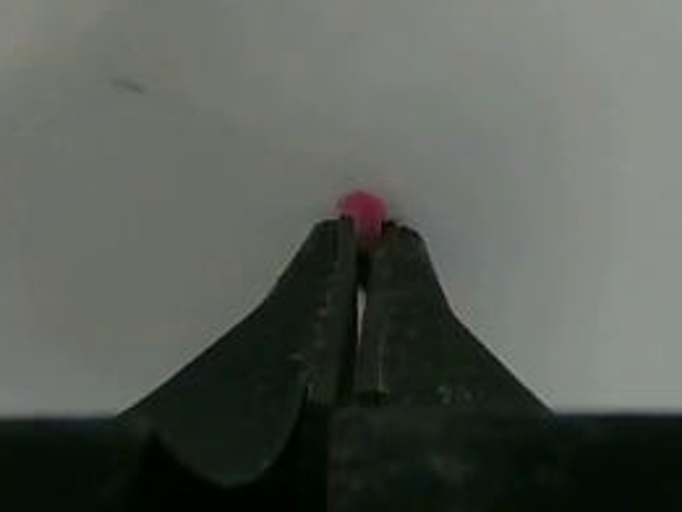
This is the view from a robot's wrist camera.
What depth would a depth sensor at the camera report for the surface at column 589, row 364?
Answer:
15.8 centimeters.
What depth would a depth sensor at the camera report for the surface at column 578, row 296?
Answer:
15.2 centimeters.
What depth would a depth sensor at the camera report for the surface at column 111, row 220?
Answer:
15.8 centimeters.
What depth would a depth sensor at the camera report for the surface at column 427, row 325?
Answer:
10.4 centimeters.
